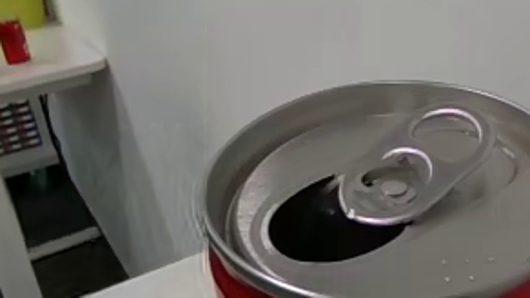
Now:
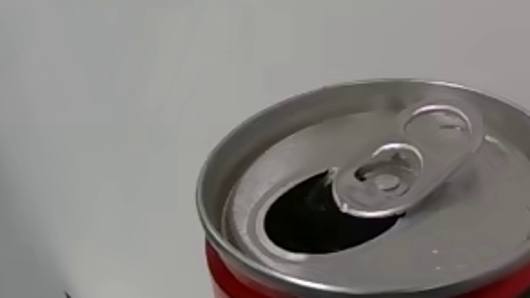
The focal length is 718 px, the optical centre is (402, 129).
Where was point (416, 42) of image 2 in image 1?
[509, 22]
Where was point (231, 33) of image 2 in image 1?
[389, 18]
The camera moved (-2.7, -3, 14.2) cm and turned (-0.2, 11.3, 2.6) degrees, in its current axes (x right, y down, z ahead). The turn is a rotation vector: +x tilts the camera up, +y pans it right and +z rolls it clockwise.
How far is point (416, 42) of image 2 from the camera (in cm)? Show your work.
Same point in image 1: (509, 22)
Lens distortion: small
Corrected for the turn = (509, 22) rotated by (0.2, -11.3, -2.6) degrees = (362, 19)
Disparity in x = 362 - 416 = -54 px
Pixels from centre = 362 - 402 = -40 px
Depth = (focal length · move right - pixels from centre · move ahead) / disparity = (718 · (-2.7) - (-40) · 14.2) / (-54) = (-1938.6 - (-568)) / (-54) = -1370.6 / (-54) = 25.4 cm
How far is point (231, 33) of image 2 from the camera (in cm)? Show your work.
Same point in image 1: (389, 18)
Lens distortion: small
Corrected for the turn = (389, 18) rotated by (0.2, -11.3, -2.6) degrees = (240, 17)
Disparity in y = 17 - 33 = -16 px
Pixels from centre = 17 - 129 = -112 px
Depth = (focal length · move down - pixels from centre · move ahead) / disparity = (718 · (-3) - (-112) · 14.2) / (-16) = (-2154 - (-1590.4)) / (-16) = -563.6 / (-16) = 35.2 cm
